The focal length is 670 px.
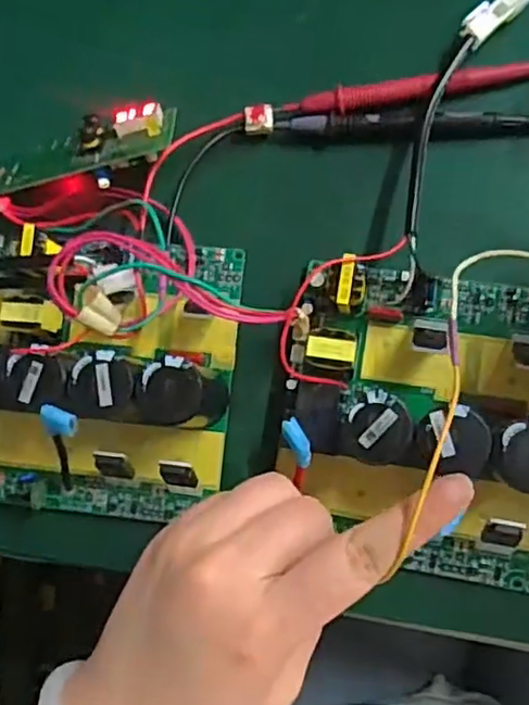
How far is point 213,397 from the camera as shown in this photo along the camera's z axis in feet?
1.10

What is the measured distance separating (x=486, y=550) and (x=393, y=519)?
10.9cm

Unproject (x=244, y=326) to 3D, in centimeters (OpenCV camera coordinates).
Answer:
(-1.0, -1.3, 33.6)

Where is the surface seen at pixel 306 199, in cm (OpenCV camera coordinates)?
(2.4, -8.6, 37.5)

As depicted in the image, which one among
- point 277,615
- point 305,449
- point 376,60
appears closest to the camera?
point 277,615

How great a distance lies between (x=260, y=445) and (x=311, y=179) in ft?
0.49

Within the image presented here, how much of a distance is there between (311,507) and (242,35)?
0.34 meters

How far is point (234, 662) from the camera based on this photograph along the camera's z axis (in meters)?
0.22

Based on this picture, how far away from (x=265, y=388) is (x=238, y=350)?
0.077 feet

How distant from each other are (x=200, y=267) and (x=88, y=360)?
81mm

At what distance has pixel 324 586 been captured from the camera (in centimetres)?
22.2

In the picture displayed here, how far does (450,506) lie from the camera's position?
0.709 ft

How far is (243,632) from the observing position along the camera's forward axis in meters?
0.22

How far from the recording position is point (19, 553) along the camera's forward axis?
360 mm

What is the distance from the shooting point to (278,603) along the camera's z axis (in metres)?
0.22

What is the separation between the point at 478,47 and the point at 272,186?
0.13m

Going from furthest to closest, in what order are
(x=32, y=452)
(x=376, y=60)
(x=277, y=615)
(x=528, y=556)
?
(x=376, y=60) → (x=32, y=452) → (x=528, y=556) → (x=277, y=615)

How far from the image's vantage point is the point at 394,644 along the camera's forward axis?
456 millimetres

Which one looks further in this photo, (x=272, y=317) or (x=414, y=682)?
(x=414, y=682)

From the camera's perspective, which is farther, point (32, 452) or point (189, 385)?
point (32, 452)

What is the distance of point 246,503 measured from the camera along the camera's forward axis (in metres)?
0.26

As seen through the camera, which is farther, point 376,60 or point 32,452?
point 376,60

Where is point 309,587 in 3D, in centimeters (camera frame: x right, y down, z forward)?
(1.5, 7.8, 22.2)
